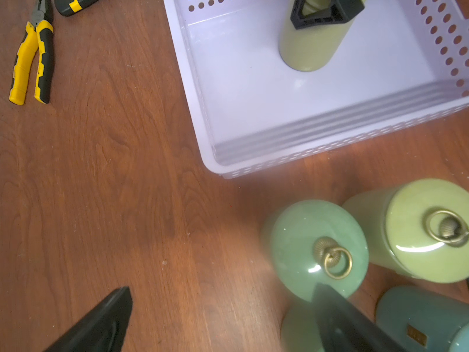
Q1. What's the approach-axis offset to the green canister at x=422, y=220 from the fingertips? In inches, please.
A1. 2.5 in

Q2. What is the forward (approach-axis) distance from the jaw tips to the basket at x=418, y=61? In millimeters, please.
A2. 250 mm

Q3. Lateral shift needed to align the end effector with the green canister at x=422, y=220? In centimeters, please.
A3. 15.7 cm to the right

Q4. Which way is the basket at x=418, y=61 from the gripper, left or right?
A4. Right

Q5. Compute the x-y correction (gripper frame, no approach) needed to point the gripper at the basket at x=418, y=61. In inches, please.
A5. 10.6 in to the right and 4.0 in up

